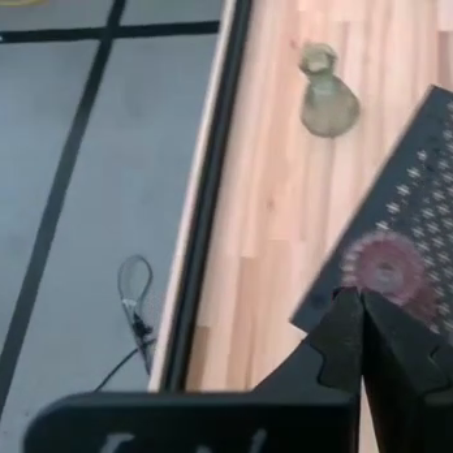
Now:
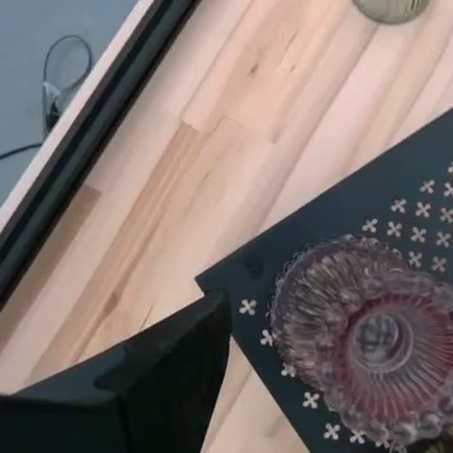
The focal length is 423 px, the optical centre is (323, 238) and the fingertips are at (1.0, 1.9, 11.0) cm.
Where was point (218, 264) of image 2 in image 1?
[300, 308]
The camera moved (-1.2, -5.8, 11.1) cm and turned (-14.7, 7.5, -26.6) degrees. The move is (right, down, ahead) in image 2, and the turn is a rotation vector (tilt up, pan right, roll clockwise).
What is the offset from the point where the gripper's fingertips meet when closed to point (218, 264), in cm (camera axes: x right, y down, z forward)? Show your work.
Match in image 1: (300, 308)
Lens distortion: small
With the camera's turn undone = (300, 308) rotated by (14.7, -7.5, 26.6) degrees = (241, 172)
Disparity in y = 172 − 264 = -92 px
Pixels from centre = 172 − 238 = -66 px
Depth = (focal length × move down − pixels from centre × move ahead) / disparity = (423 × (-5.8) − (-66) × 11.1) / (-92) = (-2453.4 − (-732.6)) / (-92) = -1720.8 / (-92) = 18.7 cm
Right of the camera = (x − centre x) × depth / focal length = (218 − 323) × 18.7 / 423 = -4.6 cm
Down from the camera = (y − centre y) × depth / focal length = (264 − 238) × 18.7 / 423 = 1.1 cm
From the fingertips = (right, down, depth) − fingertips = (-4.6, 1.1, 18.7) − (1.0, 1.9, 11.0) = (-5.6, -0.8, 7.7) cm
Between the fingers? no
